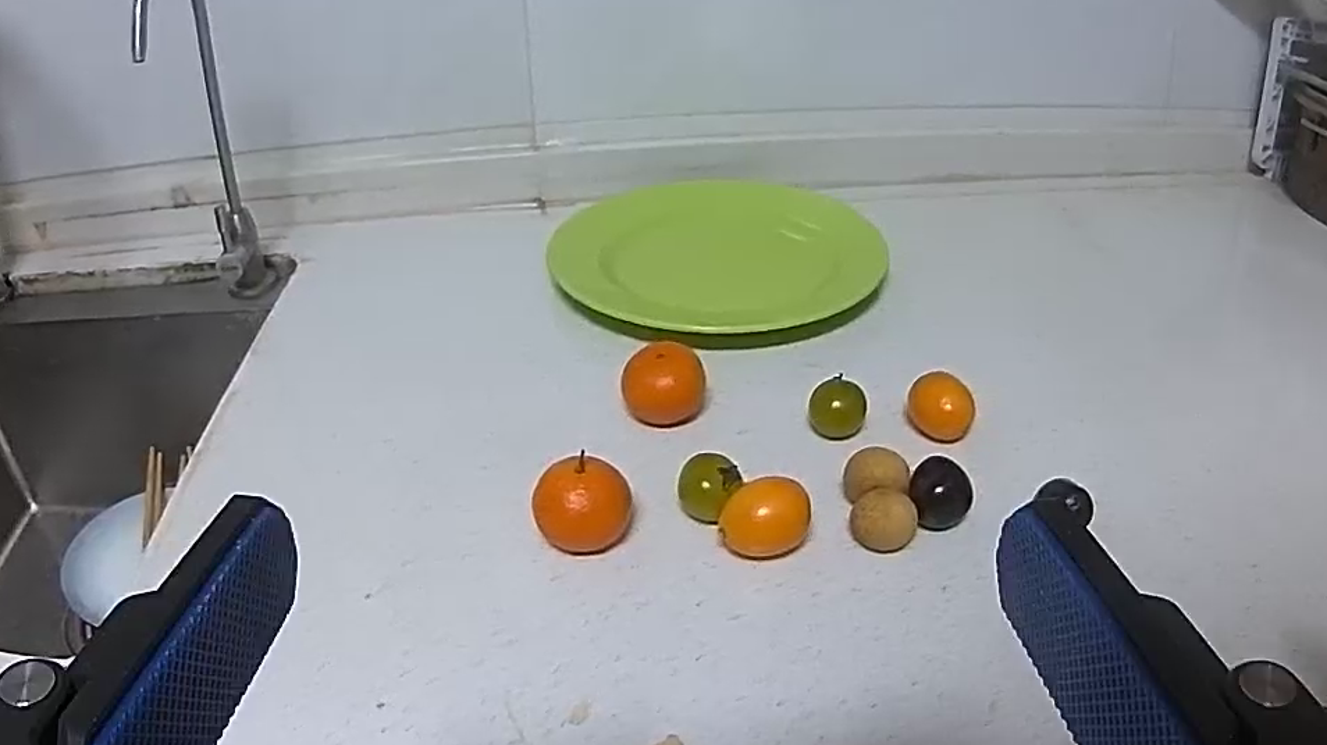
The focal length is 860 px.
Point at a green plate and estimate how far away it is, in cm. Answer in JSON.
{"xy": [721, 260], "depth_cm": 56.4}
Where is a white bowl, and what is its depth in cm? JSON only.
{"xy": [116, 556], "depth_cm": 48.0}
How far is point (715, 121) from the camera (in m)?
0.670
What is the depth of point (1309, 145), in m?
0.607
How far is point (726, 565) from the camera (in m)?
0.325
